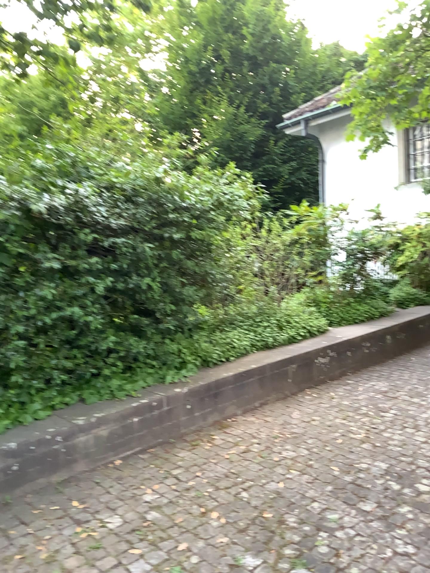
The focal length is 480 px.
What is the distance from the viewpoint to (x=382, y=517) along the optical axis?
258cm

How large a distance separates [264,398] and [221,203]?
1.85m

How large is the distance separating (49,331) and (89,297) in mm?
373

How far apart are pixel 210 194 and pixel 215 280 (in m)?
0.81

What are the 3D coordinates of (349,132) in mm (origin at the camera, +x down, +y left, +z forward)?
(-1457, -1273, 4551)

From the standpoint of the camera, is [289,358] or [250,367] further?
[289,358]

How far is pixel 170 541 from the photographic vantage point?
2410 mm

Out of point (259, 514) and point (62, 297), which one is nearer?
point (259, 514)

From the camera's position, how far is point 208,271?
4.19 metres

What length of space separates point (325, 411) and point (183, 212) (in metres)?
2.13

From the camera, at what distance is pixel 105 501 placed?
9.18ft

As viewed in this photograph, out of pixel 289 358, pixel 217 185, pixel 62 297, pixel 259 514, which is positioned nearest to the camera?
pixel 259 514

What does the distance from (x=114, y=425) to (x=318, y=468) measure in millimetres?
1425

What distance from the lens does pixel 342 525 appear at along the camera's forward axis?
8.23 ft

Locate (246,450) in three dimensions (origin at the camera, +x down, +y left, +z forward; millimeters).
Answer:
(1202, -222, 3473)

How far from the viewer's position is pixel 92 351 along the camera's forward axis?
3635mm

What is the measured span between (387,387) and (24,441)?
3419 millimetres

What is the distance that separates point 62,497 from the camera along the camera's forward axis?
2.86 metres

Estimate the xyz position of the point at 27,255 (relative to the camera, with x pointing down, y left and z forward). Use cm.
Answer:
(-21, 131, 332)

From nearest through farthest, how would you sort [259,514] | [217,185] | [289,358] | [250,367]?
[259,514] → [217,185] → [250,367] → [289,358]

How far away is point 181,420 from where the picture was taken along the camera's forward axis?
3.79m

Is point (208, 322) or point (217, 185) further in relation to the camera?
point (208, 322)

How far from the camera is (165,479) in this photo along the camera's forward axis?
120 inches
